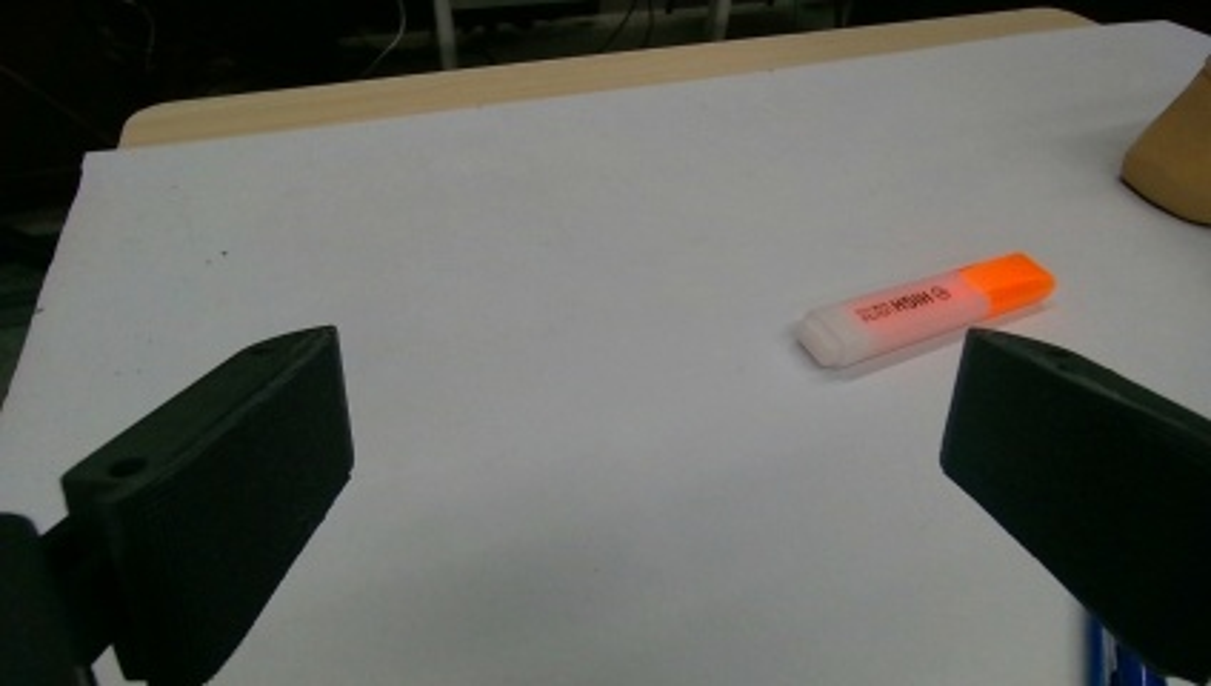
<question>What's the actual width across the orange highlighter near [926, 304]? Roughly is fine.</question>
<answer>~2 cm</answer>
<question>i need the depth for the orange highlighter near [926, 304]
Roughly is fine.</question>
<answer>~25 cm</answer>
